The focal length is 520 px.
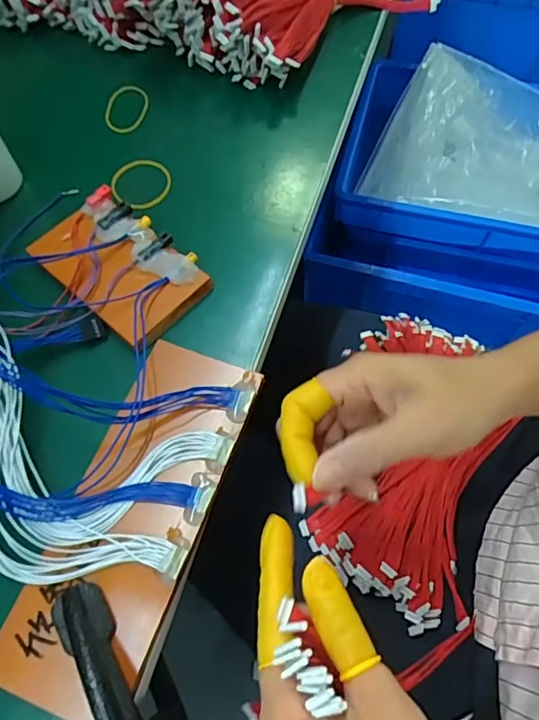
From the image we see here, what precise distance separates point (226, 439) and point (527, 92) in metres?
0.757

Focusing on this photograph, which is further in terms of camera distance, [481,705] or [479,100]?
[479,100]

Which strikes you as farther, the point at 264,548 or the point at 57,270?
the point at 57,270

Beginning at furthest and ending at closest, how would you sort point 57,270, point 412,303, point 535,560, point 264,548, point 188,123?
point 412,303, point 188,123, point 57,270, point 535,560, point 264,548

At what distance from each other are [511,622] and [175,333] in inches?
10.64

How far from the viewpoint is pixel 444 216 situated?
2.237ft

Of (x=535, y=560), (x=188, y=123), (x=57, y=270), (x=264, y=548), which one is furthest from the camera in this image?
(x=188, y=123)

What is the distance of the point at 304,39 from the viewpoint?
0.441 m

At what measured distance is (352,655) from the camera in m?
0.225

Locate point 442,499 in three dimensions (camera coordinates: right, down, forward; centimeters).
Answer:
(13.8, 11.1, 41.2)

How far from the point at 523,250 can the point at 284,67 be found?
447mm

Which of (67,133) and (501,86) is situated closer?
(67,133)

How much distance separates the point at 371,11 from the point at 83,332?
0.414 m

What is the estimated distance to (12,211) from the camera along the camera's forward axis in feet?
1.358

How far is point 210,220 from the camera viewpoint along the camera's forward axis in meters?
0.390

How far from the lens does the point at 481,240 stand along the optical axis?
0.710 metres

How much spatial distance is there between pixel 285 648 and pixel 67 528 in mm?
134

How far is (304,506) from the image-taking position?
0.264 metres

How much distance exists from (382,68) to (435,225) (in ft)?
0.901

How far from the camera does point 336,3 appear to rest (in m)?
0.481

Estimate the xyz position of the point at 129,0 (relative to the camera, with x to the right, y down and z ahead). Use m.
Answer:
(-0.120, -0.306, 0.436)

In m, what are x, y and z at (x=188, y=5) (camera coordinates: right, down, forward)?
(-0.068, -0.296, 0.429)

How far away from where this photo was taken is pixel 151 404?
0.967ft
